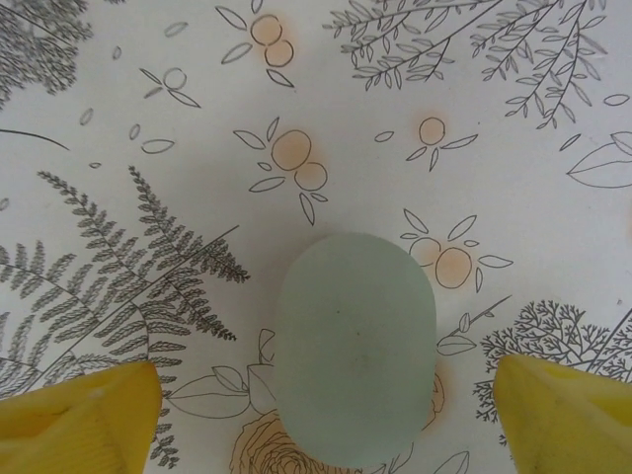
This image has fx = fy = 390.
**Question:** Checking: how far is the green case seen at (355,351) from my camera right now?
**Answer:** 3.7in

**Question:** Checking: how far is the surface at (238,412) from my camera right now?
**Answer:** 4.7in

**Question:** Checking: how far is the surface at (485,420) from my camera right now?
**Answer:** 4.7in

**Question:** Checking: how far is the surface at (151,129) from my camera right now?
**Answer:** 4.6in

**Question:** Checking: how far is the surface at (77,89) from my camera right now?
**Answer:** 4.6in

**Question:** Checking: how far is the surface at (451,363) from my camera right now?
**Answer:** 4.7in

